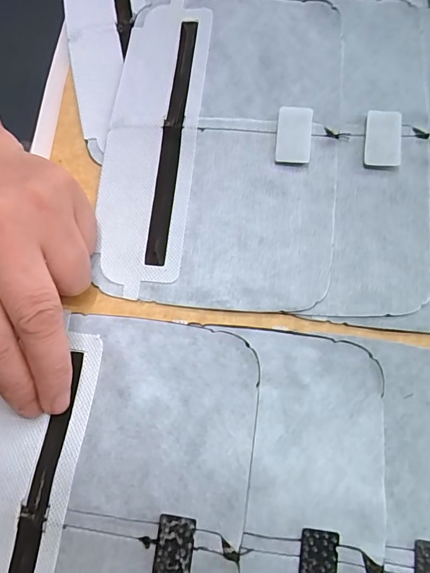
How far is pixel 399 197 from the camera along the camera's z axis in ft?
0.718

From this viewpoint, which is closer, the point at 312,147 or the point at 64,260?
the point at 64,260

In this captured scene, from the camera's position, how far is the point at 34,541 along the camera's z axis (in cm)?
17.7

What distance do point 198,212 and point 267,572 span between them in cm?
17.2

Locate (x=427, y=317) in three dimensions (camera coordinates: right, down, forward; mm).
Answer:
(107, 16, 201)

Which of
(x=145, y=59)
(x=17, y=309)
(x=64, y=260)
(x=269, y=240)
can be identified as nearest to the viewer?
(x=17, y=309)

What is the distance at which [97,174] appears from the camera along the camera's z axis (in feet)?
0.756

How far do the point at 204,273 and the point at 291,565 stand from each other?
0.138m

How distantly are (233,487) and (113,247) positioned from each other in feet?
0.436

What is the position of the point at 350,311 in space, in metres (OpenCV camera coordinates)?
(0.069, 0.013, 0.203)

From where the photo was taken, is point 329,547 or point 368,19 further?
point 368,19

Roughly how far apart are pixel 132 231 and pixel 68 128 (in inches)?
3.11

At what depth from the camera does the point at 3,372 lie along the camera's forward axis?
170 millimetres

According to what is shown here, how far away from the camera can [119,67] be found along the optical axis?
9.79 inches

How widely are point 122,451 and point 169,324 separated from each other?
0.064 metres

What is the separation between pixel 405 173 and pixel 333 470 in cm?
16.0

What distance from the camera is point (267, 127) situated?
0.747ft

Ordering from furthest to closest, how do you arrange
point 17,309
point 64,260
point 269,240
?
point 269,240, point 64,260, point 17,309

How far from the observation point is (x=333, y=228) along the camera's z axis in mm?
215

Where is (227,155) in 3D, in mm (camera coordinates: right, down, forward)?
(7, -75, 226)

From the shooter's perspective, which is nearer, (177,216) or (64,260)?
(64,260)

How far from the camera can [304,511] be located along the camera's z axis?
17.6cm

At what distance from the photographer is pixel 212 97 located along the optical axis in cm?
23.4
